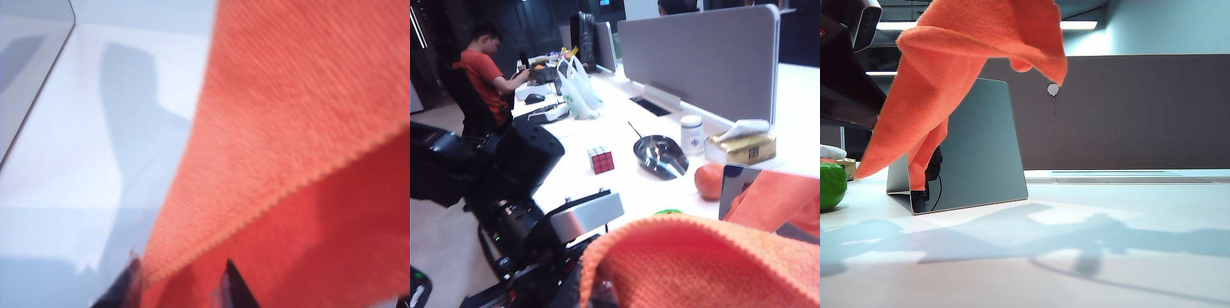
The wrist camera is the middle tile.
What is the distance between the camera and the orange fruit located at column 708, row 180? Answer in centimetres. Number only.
57.7

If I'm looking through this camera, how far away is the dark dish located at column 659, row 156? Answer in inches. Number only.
30.0

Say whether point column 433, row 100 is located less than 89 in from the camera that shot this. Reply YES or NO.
NO.

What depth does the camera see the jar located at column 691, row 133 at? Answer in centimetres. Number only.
77.0

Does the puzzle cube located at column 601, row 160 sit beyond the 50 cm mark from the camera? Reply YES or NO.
YES.

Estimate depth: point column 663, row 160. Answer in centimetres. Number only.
74.6

